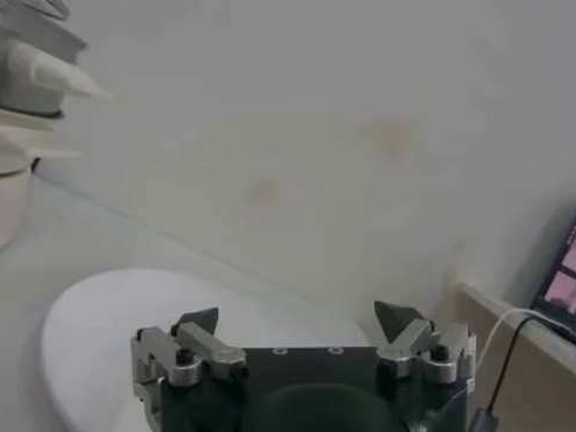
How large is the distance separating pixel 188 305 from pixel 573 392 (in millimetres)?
464

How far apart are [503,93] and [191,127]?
54.3 cm

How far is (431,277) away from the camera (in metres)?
0.728

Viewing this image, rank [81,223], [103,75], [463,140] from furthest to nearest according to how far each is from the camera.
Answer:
[463,140] → [103,75] → [81,223]

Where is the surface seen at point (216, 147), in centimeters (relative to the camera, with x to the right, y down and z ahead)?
(-12.0, -11.5, 64.8)

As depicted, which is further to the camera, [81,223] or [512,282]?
[512,282]

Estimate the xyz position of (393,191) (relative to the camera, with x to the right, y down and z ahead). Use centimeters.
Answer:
(18.7, -4.2, 69.2)

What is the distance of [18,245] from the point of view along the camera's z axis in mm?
408

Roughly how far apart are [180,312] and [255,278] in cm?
25.9

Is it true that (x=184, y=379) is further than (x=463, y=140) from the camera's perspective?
No

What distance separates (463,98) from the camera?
676 mm

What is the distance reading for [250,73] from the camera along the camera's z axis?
0.636 m

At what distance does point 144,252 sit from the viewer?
0.547 meters

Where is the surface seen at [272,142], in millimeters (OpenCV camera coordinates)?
(-26, -123, 656)

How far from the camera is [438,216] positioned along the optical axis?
2.326ft

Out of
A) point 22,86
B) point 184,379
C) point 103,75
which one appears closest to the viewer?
point 184,379

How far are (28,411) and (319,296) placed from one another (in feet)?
1.724

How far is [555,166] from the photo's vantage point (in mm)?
716

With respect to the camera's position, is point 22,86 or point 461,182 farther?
point 461,182

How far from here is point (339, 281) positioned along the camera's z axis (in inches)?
27.97

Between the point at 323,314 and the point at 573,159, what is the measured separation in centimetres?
54.1

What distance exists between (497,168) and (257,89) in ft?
1.484

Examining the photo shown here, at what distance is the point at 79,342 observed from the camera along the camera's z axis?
29.0 cm
